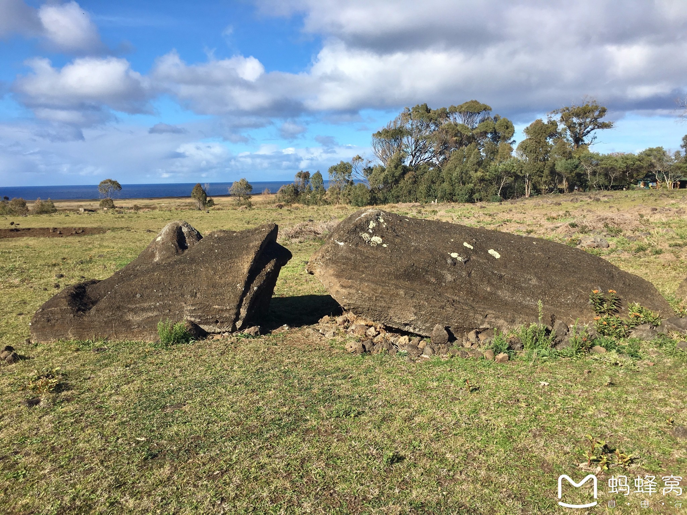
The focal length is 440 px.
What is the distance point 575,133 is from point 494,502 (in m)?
77.2

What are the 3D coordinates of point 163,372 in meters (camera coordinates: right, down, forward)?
(-3.07, 1.96, 7.42)

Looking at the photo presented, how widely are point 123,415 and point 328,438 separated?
9.53 ft

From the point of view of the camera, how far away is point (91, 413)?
6.01 meters

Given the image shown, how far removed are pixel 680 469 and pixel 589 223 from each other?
18945 mm

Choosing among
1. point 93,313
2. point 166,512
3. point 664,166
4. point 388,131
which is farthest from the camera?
point 388,131

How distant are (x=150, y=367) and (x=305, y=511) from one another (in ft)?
15.3

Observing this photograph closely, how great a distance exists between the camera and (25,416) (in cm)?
594

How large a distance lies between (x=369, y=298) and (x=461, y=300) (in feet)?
5.80

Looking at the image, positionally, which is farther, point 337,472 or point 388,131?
point 388,131

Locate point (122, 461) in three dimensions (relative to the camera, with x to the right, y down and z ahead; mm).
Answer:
(-2475, 2287, 4887)

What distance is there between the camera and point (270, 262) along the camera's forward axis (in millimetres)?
9430

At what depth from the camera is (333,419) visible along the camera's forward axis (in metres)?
5.75

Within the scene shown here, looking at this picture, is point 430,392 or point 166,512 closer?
point 166,512

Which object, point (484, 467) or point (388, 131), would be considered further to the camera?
point (388, 131)

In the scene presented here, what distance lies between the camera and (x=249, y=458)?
4.91 meters

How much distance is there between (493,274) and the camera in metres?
8.62

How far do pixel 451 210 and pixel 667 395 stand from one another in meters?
28.9

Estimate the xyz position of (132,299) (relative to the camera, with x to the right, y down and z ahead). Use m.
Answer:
(-4.31, 0.85, 8.91)

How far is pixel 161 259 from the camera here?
9.95 metres

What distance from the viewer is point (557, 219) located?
24656mm

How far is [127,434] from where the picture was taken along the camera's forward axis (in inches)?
215

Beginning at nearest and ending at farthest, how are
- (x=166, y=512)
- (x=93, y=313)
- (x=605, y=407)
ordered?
(x=166, y=512) → (x=605, y=407) → (x=93, y=313)
